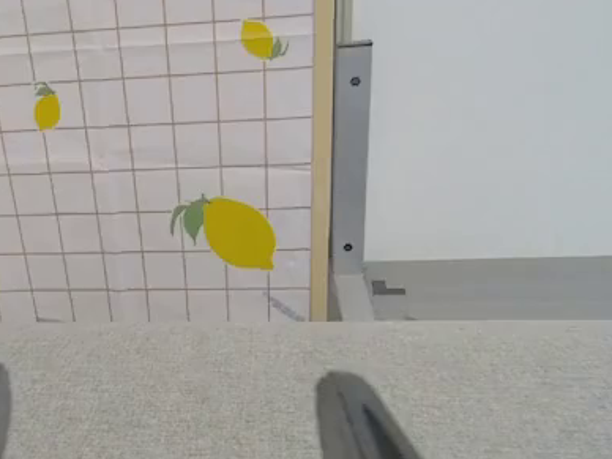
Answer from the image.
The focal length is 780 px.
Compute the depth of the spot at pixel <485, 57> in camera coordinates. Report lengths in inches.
~39.9 inches.
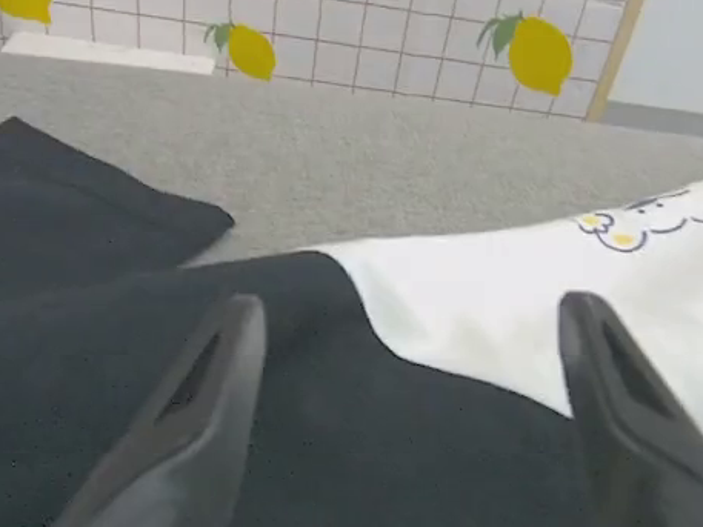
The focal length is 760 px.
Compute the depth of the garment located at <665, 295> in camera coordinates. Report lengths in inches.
~9.4 inches.
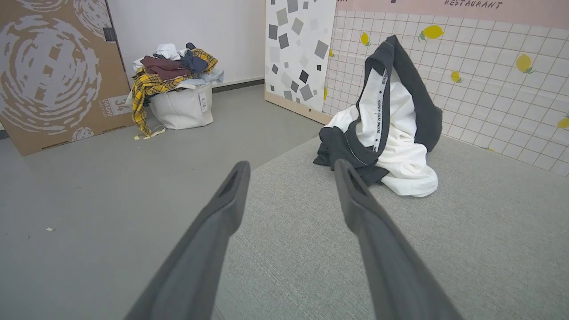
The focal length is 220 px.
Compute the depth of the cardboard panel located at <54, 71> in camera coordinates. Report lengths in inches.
~36.7 inches.
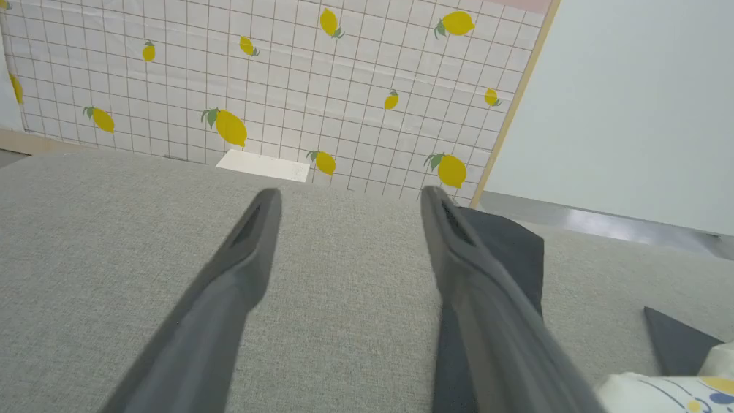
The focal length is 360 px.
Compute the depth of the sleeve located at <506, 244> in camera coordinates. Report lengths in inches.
~15.8 inches.
